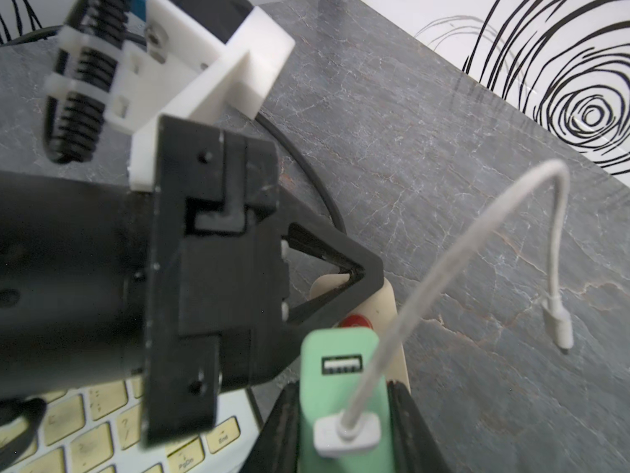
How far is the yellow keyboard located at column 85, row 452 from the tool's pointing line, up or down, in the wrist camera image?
1.8in down

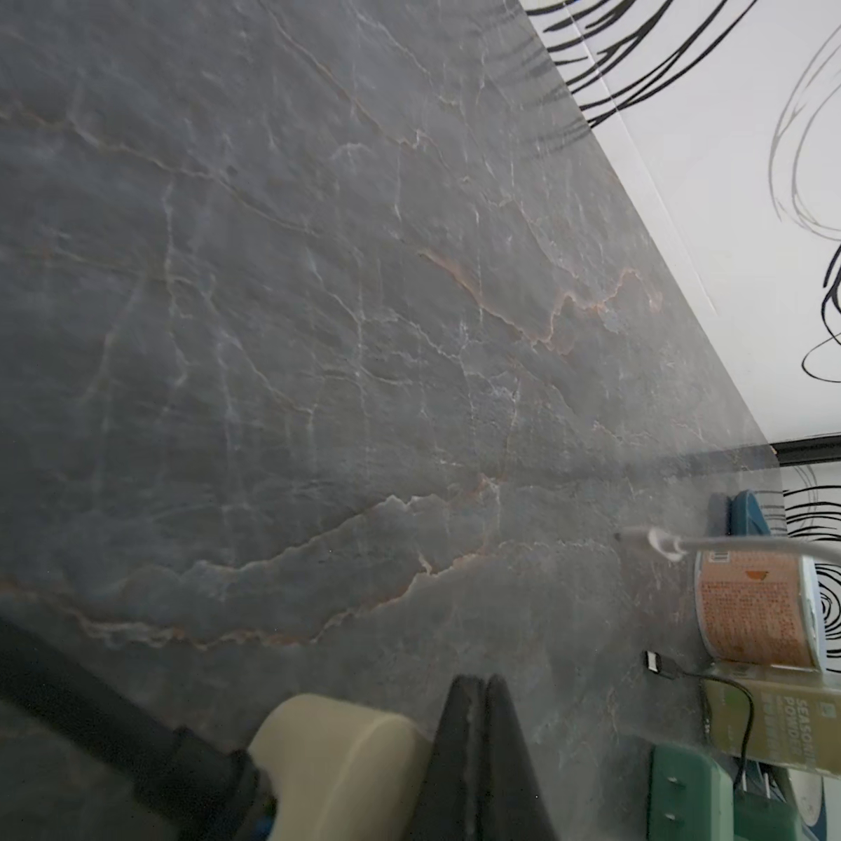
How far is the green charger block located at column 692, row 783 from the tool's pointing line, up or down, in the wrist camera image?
5.6in down

